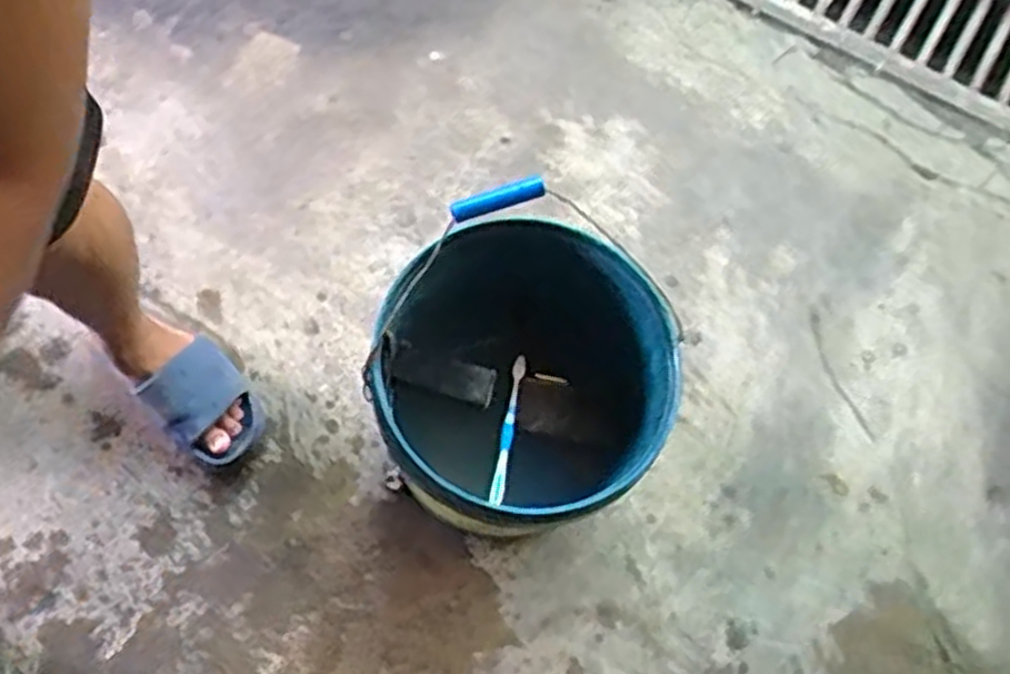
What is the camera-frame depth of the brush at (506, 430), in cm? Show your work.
Opposite edges: (521, 355), (495, 506)
Actual size parallel to the image plane ≈ 17.4 cm
Apparent size = sqrt((521 - 495)^2 + (506 - 355)^2) = 153 px
Focal length ≈ 870 px
Distance = focal length * actual size / apparent size = 870 * 17.4 / 153 = 98.9 cm
